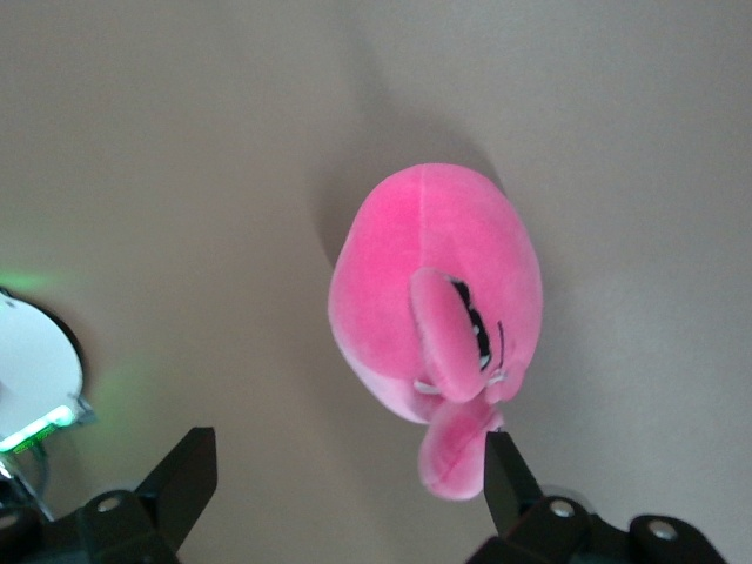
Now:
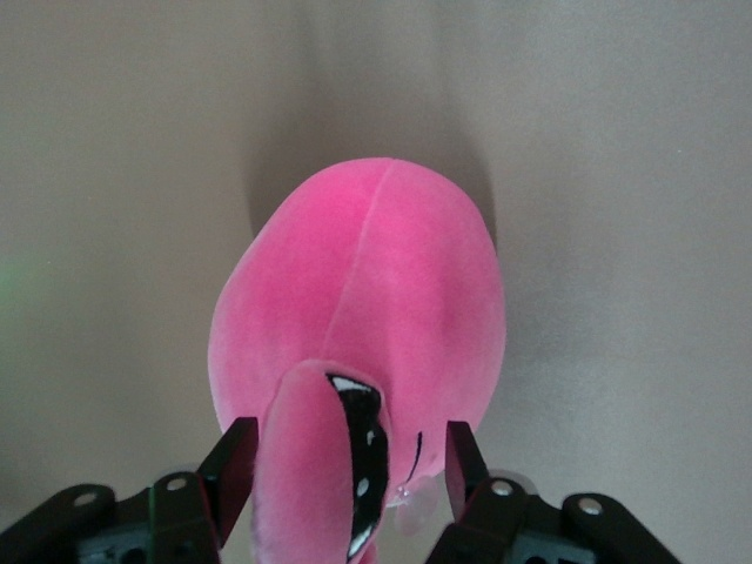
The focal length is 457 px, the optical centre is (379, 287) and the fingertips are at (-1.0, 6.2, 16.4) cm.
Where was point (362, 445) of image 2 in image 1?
[468, 307]
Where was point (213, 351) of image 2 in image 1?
[341, 319]
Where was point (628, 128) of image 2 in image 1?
[574, 99]
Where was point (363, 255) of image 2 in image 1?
[427, 219]
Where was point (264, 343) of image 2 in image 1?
[381, 289]
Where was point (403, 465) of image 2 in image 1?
[495, 346]
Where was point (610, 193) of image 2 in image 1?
[577, 144]
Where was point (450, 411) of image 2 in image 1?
[515, 306]
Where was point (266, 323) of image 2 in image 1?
[378, 278]
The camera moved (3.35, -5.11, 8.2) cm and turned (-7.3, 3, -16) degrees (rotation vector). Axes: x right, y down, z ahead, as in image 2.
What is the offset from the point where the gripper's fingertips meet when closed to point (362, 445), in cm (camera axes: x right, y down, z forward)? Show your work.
Same point in image 1: (468, 307)
Lens distortion: small
With the camera's turn undone = (468, 307) rotated by (7.3, -3, 16) degrees = (443, 270)
Parallax in y = 270 - 445 = -175 px
Pixels from centre = 270 - 287 = -17 px
Depth = (focal length * move down - pixels from centre * move ahead) / parallax = (457 * (-5.11) - (-17) * 8.2) / (-175) = (-2335.27 - (-139.4)) / (-175) = -2195.87 / (-175) = 12.5 cm
Right of the camera = (x - centre x) * depth / focal length = (362 - 379) * 12.5 / 457 = -0.5 cm
Down from the camera = (y - centre y) * depth / focal length = (445 - 287) * 12.5 / 457 = 4.3 cm
Offset = (right, down, depth) - fingertips = (-0.5, 4.3, 12.5) - (-1.0, 6.2, 16.4) = (0.5, -1.9, -3.9) cm
Between the fingers? no
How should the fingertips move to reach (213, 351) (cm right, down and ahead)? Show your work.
Same point in image 1: (341, 319)
Lens distortion: small
With the camera's turn undone = (341, 319) rotated by (7.3, -3, 16) degrees = (318, 246)
Parallax in x = 318 - 213 = 105 px
Pixels from centre = 318 - 379 = -61 px
Depth = (focal length * move right - pixels from centre * move ahead) / parallax = (457 * 3.35 - (-61) * 8.2) / 105 = (1530.95 - (-500.2)) / 105 = 2031.15 / 105 = 19.3 cm
Right of the camera = (x - centre x) * depth / focal length = (213 - 379) * 19.3 / 457 = -7.0 cm
Down from the camera = (y - centre y) * depth / focal length = (351 - 287) * 19.3 / 457 = 2.7 cm
Offset = (right, down, depth) - fingertips = (-7.0, 2.7, 19.3) - (-1.0, 6.2, 16.4) = (-6.0, -3.5, 2.9) cm
Between the fingers? no
